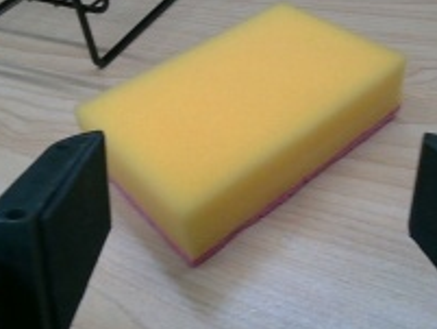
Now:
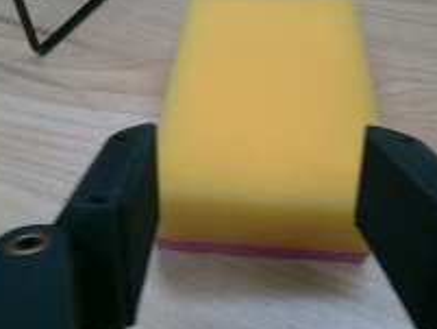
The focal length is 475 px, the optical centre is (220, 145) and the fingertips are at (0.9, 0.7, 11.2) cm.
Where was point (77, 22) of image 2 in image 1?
[130, 40]
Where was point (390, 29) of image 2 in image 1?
[418, 27]
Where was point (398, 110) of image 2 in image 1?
[430, 94]
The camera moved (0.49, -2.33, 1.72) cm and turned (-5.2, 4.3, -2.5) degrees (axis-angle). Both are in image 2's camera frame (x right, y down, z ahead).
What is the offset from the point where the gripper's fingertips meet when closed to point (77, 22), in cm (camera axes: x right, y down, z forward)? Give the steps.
In image 1: (130, 40)
Lens distortion: small
Without the rotation = (130, 40) rotated by (5.2, -4.3, 2.5) degrees = (96, -13)
Parallax in y = -13 − 22 = -35 px
Pixels from centre = -13 − 145 = -158 px
Depth = (focal length × move down − pixels from centre × move ahead) / parallax = (475 × (-2.33) − (-158) × 1.72) / (-35) = (-1106.75 − (-271.76)) / (-35) = -834.99 / (-35) = 23.9 cm
Right of the camera = (x − centre x) × depth / focal length = (77 − 220) × 23.9 / 475 = -7.2 cm
Down from the camera = (y − centre y) × depth / focal length = (22 − 145) × 23.9 / 475 = -6.2 cm
Offset = (right, down, depth) − fingertips = (-7.2, -6.2, 23.9) − (0.9, 0.7, 11.2) = (-8.1, -6.9, 12.7) cm
Between the fingers? no
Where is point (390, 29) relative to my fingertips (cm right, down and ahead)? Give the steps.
In image 1: (418, 27)
Lens distortion: small
Without the rotation = (418, 27) rotated by (5.2, -4.3, 2.5) degrees = (388, -8)
Parallax in y = -8 − 29 = -37 px
Pixels from centre = -8 − 145 = -153 px
Depth = (focal length × move down − pixels from centre × move ahead) / parallax = (475 × (-2.33) − (-153) × 1.72) / (-37) = (-1106.75 − (-263.16)) / (-37) = -843.59 / (-37) = 22.8 cm
Right of the camera = (x − centre x) × depth / focal length = (390 − 220) × 22.8 / 475 = 8.2 cm
Down from the camera = (y − centre y) × depth / focal length = (29 − 145) × 22.8 / 475 = -5.6 cm
Offset = (right, down, depth) − fingertips = (8.2, -5.6, 22.8) − (0.9, 0.7, 11.2) = (7.3, -6.3, 11.6) cm
Between the fingers? no
